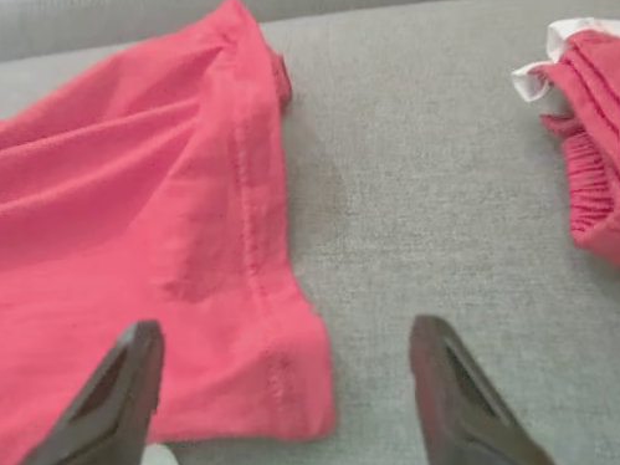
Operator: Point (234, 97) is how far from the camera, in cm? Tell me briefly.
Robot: Looking through the camera, point (234, 97) is about 22.3 centimeters away.
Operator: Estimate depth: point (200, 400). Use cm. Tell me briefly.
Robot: The z-distance from the camera to point (200, 400) is 16.8 centimeters.
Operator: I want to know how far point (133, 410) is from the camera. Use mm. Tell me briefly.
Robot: The distance from the camera to point (133, 410) is 85 millimeters.
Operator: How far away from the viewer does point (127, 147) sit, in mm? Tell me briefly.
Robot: Point (127, 147) has a depth from the camera of 240 millimeters.
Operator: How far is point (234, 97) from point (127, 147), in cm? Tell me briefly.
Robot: In the real scene, point (234, 97) and point (127, 147) are separated by 5.0 centimeters, point to point.
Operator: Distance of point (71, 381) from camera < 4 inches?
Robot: No.
